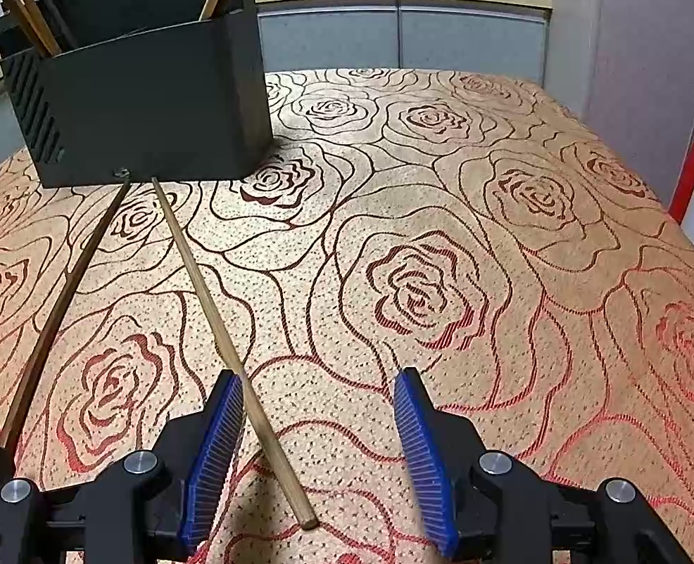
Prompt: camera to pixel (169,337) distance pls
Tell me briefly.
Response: Somewhere near 18 cm.

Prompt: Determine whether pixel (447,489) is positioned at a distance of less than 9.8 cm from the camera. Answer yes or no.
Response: Yes.

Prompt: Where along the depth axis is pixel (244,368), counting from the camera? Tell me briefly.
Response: Depth: 17 cm.

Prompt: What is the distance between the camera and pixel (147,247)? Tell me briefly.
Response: I'd estimate 23 cm.

